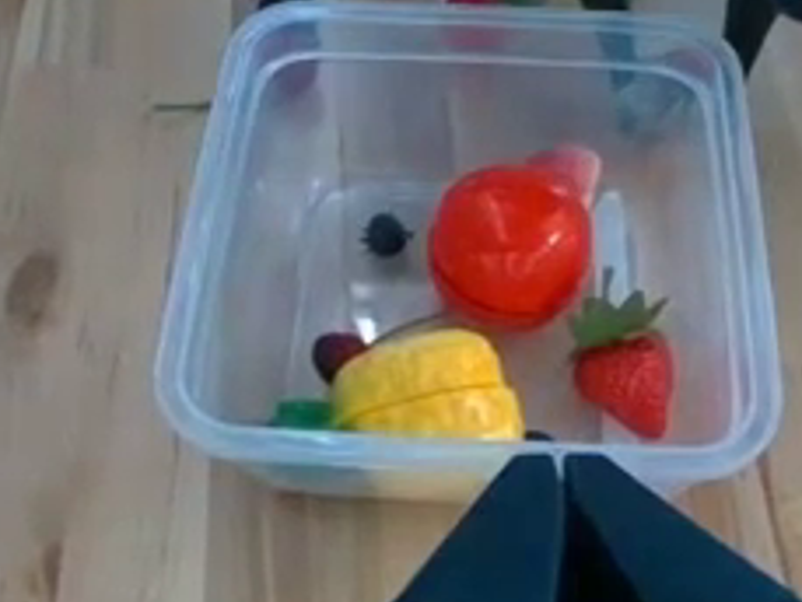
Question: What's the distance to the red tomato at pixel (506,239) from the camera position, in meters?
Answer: 0.367 meters.

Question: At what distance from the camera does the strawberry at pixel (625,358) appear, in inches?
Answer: 14.3 inches.

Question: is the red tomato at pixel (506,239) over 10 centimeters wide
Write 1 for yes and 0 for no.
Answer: 0

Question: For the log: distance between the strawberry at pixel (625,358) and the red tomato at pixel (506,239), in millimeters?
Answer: 54 millimeters.

